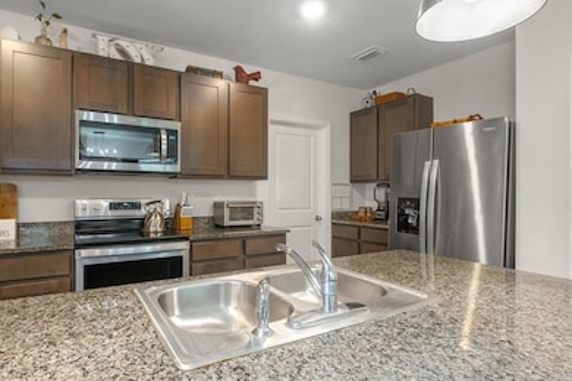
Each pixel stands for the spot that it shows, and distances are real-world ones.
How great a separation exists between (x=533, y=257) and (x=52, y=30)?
12.4 ft

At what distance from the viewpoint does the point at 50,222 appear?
2.42 m

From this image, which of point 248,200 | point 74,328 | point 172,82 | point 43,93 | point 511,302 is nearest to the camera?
point 74,328

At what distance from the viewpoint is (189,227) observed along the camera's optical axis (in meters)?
2.83

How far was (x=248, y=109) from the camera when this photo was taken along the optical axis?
10.2ft

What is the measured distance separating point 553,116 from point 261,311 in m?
2.41

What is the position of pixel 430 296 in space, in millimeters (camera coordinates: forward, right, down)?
(1109, 434, 331)

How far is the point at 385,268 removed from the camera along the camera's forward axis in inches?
58.5

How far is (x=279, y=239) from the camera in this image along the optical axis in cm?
306

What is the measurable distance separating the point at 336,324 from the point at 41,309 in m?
0.78

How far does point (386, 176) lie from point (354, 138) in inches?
25.8

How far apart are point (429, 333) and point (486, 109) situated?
10.2 ft

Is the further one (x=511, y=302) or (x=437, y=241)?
(x=437, y=241)

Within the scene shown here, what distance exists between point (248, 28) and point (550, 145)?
225 centimetres

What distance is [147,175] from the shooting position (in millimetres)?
2699

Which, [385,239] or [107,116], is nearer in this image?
[107,116]

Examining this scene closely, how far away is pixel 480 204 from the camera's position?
2627mm

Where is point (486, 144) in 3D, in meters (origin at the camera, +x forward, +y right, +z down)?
(2.61, 1.39, -0.33)

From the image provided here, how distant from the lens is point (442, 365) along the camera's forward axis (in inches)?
27.1

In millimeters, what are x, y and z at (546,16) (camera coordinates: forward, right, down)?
(2396, 1632, -1109)

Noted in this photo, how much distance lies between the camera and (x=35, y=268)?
1881 millimetres

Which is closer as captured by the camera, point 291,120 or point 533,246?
point 533,246

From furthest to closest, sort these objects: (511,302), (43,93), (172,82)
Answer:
(172,82)
(43,93)
(511,302)
